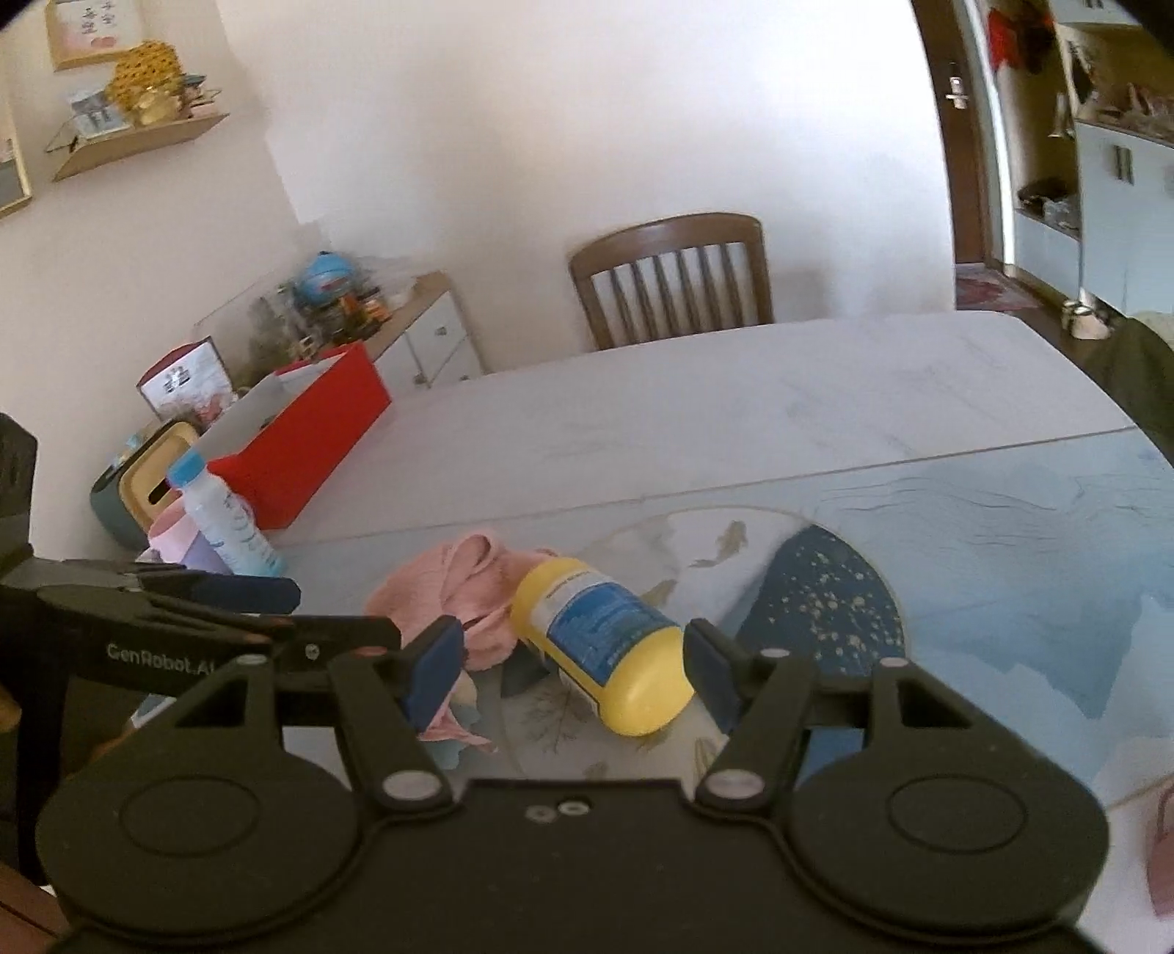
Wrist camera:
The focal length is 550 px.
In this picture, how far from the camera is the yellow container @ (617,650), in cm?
Approx. 24.5 centimetres
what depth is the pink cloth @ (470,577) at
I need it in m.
Approx. 0.307 metres
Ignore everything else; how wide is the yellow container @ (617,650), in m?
Approx. 0.055 metres
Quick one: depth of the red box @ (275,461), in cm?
Approx. 56.5 centimetres
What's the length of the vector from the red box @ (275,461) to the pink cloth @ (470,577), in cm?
Approx. 39.6 centimetres
